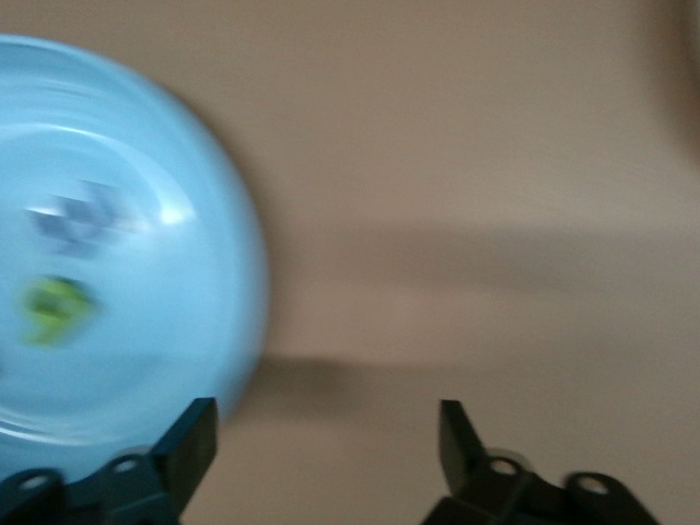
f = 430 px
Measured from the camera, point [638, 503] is 3.7 in away.
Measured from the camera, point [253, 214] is 7.7 in away.
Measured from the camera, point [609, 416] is 8.5 in away.
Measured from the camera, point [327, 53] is 7.6 in away.
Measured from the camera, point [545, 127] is 7.9 in away.
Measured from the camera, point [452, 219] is 8.0 in away.
